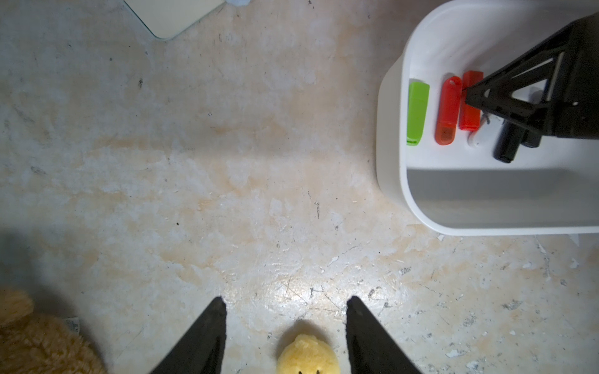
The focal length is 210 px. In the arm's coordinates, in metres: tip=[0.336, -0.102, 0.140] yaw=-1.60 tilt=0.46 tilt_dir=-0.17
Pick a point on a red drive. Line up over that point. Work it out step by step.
Red drive: at (452, 86)
Spot straight below the gripper: (286, 236)
Offset right in the picture ≈ 0.168 m
Offset up in the picture ≈ 0.144 m
Picture right, in the arm's axes = (cos(yaw), sin(yaw)) = (cos(-1.60), sin(-1.60)) = (-0.029, -1.000)
Picture up, in the arm's axes = (-sin(yaw), cos(yaw)) = (1.000, -0.029)
Move = offset right * picture right + offset up * picture up = 0.168 * (-0.029, -1.000) + 0.144 * (1.000, -0.029) = (0.139, -0.172) m
New position = tip + move = (0.336, -0.102) + (0.139, -0.172) = (0.475, -0.274) m
Distance to move = sqrt(0.139^2 + (-0.172)^2) = 0.221 m
Lined up already (within 0.02 m)? 0.221 >= 0.02, so no
